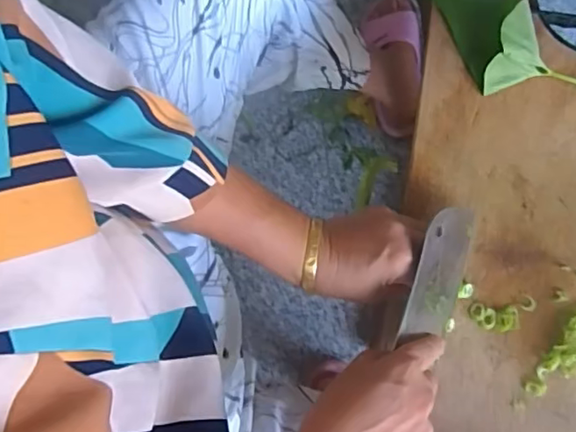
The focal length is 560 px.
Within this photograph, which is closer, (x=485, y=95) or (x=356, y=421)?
(x=356, y=421)

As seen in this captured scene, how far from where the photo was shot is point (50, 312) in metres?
0.24

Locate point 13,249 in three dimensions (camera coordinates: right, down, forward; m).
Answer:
(-0.101, 0.013, 0.228)

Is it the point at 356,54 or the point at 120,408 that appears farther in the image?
the point at 356,54

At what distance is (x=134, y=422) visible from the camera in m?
0.30

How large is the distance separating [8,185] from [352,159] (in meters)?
0.70

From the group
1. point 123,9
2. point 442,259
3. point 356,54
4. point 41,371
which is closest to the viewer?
point 41,371

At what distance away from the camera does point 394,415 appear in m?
0.33

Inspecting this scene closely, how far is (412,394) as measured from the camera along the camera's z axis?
1.113ft

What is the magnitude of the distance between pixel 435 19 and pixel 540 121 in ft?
0.43

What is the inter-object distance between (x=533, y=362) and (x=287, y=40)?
0.42m

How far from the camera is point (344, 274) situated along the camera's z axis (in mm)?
400

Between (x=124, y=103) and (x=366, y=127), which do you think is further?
(x=366, y=127)

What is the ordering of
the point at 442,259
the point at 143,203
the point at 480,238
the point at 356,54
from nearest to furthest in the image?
the point at 143,203 → the point at 442,259 → the point at 480,238 → the point at 356,54

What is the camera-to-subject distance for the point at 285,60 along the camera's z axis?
65.9 cm

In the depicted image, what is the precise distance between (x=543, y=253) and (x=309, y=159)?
498 millimetres

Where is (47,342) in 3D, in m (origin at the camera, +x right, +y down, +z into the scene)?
(-0.092, 0.050, 0.236)

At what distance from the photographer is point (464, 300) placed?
0.45 meters

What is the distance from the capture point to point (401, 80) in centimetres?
81.6

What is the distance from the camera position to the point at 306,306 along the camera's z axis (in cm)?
84.6

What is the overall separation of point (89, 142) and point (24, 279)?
11.3 centimetres

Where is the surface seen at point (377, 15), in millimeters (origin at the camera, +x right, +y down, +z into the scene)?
(147, -323, 900)

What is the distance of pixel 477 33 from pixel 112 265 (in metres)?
0.35
